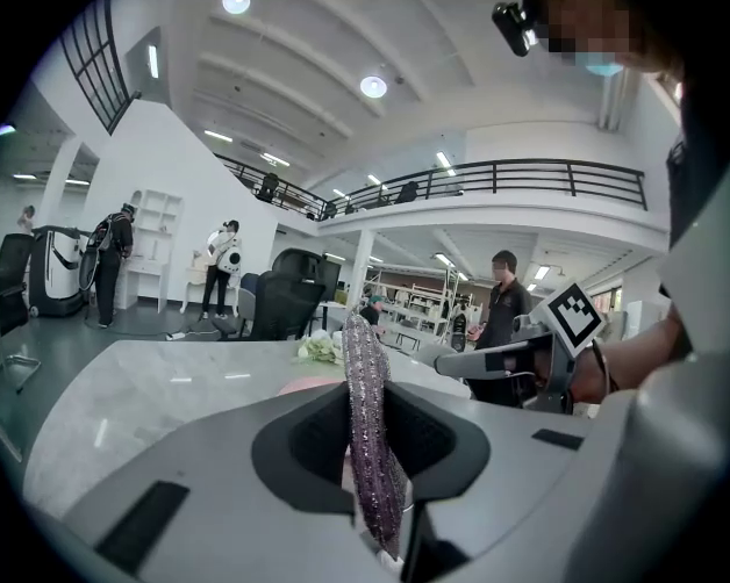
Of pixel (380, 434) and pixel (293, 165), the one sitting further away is pixel (293, 165).
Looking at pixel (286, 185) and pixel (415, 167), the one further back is pixel (286, 185).
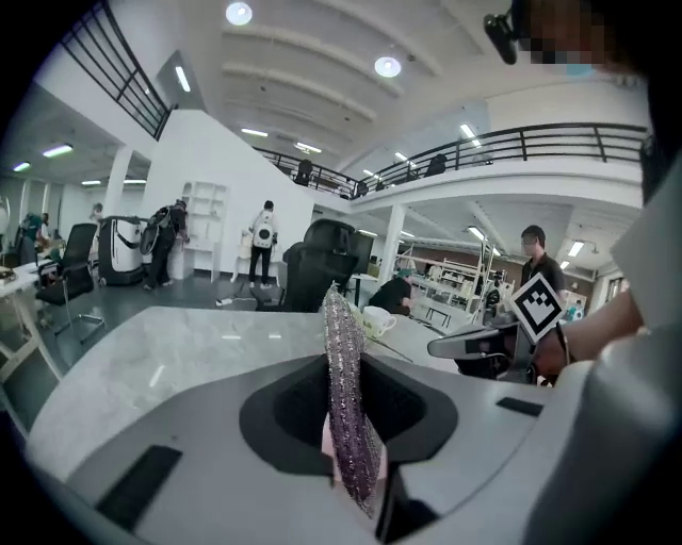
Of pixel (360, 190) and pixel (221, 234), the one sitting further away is pixel (360, 190).
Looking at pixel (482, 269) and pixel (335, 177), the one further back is pixel (335, 177).
